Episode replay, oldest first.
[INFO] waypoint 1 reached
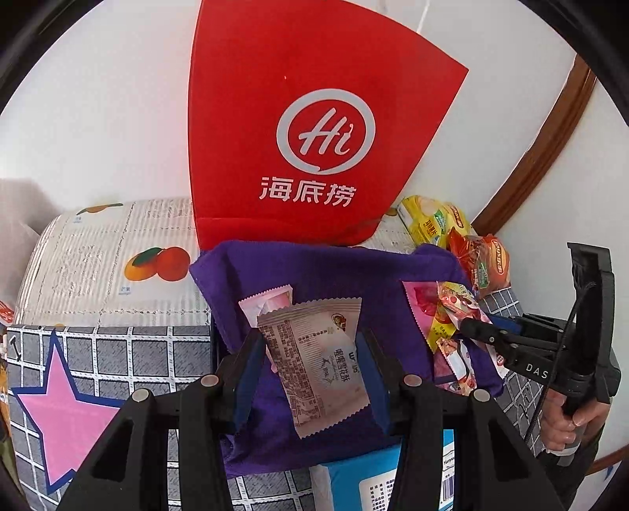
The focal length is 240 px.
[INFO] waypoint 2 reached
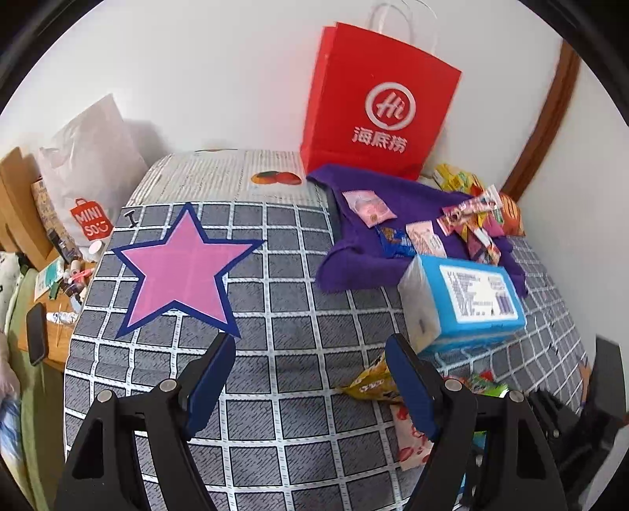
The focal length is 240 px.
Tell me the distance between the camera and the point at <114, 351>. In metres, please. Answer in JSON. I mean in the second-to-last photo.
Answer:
{"value_m": 0.161}
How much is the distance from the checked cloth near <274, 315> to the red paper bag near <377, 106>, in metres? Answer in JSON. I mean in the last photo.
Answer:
{"value_m": 0.330}
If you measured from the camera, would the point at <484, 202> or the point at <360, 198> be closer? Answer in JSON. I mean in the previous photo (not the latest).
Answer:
{"value": "point at <360, 198>"}
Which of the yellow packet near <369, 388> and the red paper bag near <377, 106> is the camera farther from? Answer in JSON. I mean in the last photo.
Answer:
{"value": "red paper bag"}
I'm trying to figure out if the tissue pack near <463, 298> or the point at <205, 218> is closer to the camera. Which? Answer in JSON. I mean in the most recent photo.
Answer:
{"value": "tissue pack near <463, 298>"}
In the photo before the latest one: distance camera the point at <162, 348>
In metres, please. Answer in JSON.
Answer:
{"value_m": 0.182}
